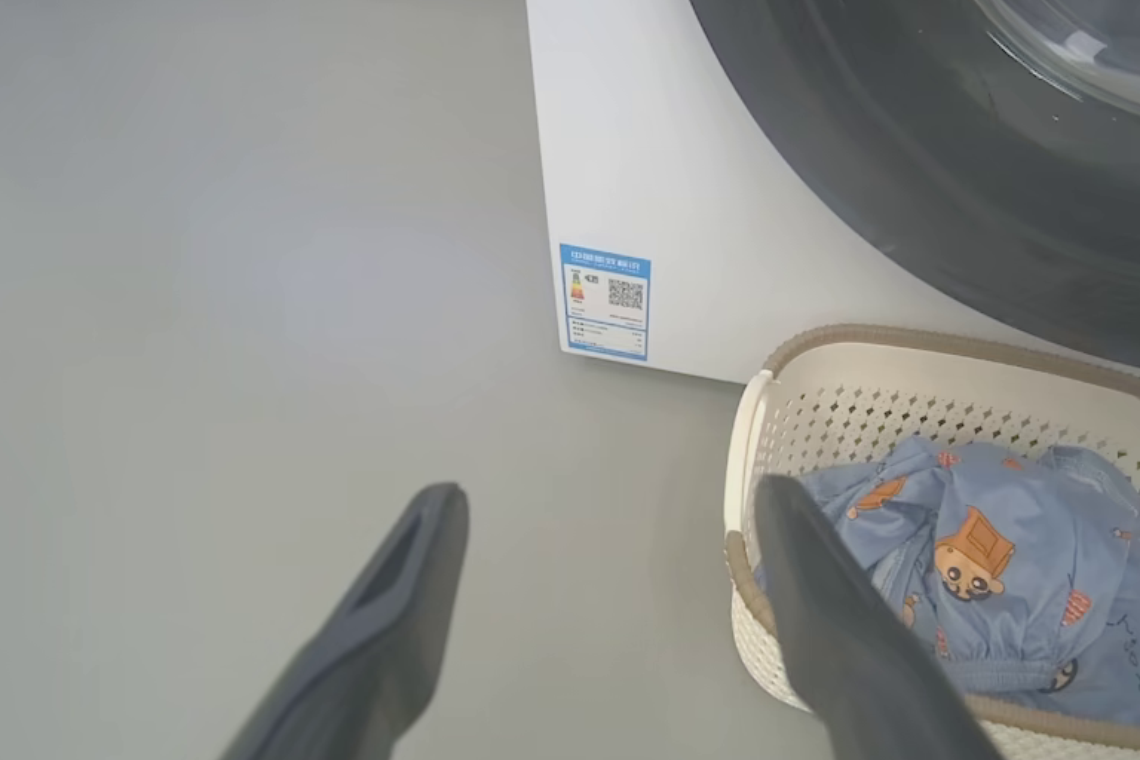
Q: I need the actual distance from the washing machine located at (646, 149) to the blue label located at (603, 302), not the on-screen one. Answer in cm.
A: 13.9 cm.
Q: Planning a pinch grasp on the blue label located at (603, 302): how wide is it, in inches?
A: 2.5 in.
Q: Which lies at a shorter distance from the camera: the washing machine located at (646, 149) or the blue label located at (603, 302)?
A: The washing machine.
